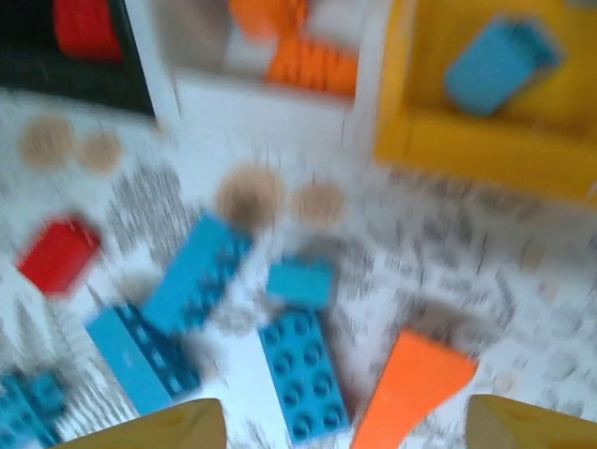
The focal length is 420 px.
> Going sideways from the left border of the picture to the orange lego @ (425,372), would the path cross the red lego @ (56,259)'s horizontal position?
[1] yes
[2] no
1
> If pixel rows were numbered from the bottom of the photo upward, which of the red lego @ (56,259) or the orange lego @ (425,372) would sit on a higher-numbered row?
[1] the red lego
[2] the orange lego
1
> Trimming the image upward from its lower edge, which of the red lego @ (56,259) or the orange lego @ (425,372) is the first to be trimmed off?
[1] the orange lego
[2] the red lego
1
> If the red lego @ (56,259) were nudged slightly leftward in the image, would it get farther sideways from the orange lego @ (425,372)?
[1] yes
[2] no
1
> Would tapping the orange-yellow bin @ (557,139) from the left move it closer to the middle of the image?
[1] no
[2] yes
1
